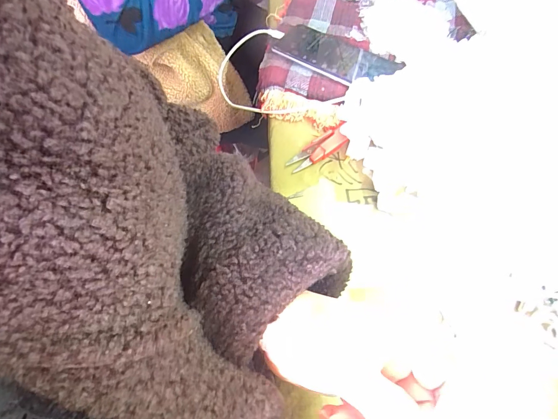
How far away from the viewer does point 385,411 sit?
0.272m

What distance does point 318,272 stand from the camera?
0.651 ft

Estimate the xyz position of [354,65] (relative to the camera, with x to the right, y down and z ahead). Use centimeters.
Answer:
(9.5, -18.1, 40.1)

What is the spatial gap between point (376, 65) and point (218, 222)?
1.056 ft

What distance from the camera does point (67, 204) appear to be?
10.5 centimetres

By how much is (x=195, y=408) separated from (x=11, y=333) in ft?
0.261

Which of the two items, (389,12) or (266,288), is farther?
(389,12)

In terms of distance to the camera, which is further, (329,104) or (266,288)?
(329,104)

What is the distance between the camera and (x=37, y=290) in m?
0.101

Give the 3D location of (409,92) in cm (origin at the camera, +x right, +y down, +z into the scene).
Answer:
(16.1, -14.4, 39.4)

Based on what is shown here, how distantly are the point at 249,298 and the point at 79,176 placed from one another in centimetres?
10.8

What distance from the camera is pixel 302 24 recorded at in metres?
0.453

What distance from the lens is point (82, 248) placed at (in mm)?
108

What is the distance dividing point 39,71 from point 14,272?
6.3 cm

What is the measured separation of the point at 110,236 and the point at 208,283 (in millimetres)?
87

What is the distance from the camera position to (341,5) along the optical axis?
1.599 feet

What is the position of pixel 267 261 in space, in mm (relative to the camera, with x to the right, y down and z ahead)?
(-7, 31, 190)

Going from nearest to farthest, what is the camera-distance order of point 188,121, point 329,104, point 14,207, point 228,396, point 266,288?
point 14,207
point 228,396
point 266,288
point 188,121
point 329,104

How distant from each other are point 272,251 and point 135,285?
0.086m

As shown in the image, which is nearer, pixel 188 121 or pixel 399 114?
pixel 188 121

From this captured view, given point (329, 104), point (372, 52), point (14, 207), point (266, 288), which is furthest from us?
point (372, 52)

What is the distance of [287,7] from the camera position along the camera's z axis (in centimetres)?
48.7

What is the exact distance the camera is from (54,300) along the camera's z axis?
0.344ft
